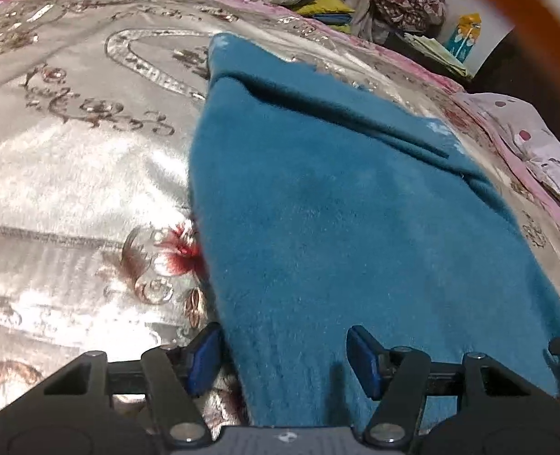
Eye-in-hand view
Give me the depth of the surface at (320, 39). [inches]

29.7in

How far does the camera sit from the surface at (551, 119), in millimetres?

1013mm

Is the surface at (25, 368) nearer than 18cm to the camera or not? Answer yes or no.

yes

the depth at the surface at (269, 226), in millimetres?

201mm

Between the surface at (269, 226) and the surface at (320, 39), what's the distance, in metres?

0.733m

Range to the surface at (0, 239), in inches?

5.8in

